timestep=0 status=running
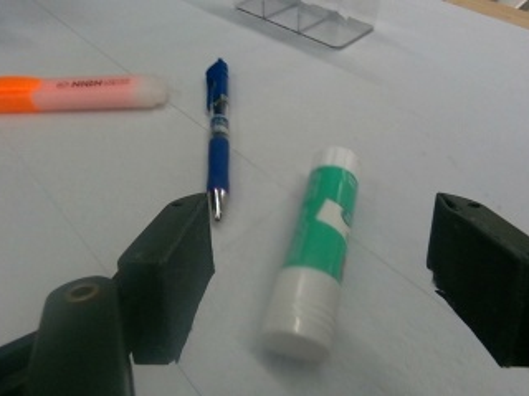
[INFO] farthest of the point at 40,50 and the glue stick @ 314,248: The point at 40,50
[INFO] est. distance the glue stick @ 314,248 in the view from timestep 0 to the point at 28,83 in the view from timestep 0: 21.6 centimeters
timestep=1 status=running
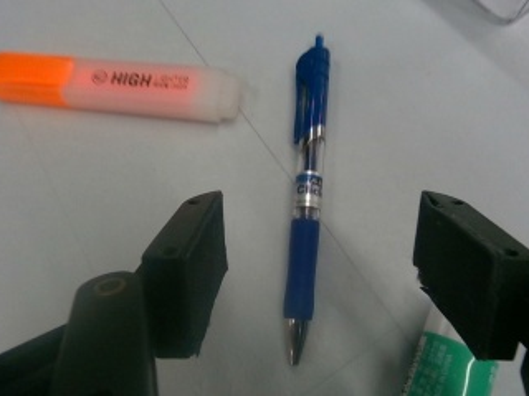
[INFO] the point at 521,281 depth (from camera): 6.6 centimeters
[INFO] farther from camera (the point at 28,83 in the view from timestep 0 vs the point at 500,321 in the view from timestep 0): The point at 28,83 in the view from timestep 0
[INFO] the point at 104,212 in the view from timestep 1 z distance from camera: 16.3 centimeters
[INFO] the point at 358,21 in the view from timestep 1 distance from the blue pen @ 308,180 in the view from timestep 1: 9.6 centimeters
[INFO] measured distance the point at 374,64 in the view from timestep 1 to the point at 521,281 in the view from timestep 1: 13.6 centimeters
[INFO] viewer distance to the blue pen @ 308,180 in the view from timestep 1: 14.8 centimeters
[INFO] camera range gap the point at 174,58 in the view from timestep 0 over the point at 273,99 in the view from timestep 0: 3.9 centimeters
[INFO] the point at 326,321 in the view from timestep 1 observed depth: 14.0 centimeters
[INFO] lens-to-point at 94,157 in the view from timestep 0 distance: 21.2 centimeters
